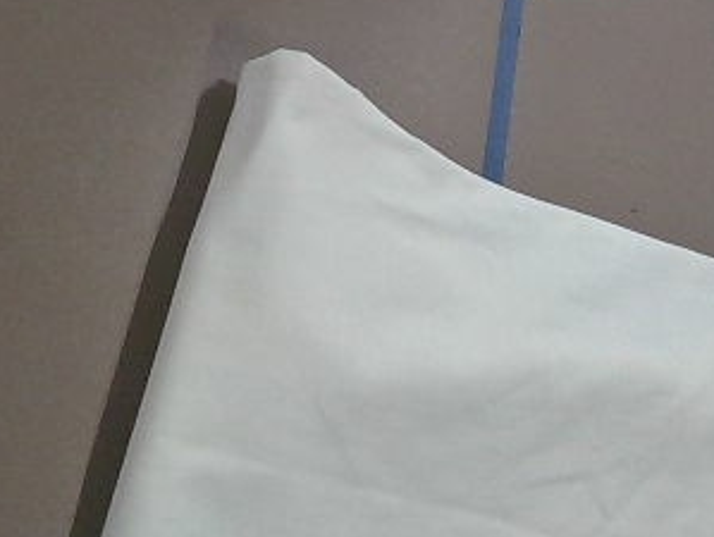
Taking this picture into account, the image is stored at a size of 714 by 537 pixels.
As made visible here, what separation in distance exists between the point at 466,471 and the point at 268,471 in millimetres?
78

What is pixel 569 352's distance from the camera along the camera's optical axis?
0.428m

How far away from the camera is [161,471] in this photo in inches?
12.84

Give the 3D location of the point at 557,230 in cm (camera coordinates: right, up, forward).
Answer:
(7.7, 1.5, 43.5)

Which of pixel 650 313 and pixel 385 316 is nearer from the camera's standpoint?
pixel 385 316

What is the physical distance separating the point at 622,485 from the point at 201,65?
0.220 m

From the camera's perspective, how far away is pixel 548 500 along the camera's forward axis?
0.408 m

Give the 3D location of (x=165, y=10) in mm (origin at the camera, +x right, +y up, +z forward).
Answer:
(-63, 85, 356)

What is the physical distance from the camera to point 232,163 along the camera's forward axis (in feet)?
1.174

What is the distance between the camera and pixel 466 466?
0.391 m

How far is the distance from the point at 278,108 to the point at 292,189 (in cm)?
2.8

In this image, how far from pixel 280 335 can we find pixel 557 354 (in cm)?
12.0

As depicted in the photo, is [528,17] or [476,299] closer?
[476,299]

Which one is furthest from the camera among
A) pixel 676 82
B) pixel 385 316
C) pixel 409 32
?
pixel 676 82

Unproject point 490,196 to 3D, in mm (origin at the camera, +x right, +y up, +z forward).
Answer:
(50, 27, 418)

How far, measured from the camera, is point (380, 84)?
0.401 m

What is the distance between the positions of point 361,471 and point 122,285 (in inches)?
3.92

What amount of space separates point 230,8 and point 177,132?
52mm

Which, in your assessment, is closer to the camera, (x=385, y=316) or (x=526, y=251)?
(x=385, y=316)

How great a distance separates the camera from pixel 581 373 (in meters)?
0.429

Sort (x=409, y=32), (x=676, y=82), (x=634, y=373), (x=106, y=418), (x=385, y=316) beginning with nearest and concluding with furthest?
(x=106, y=418), (x=385, y=316), (x=409, y=32), (x=634, y=373), (x=676, y=82)

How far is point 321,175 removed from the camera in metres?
0.377

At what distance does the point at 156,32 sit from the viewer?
35.3 cm
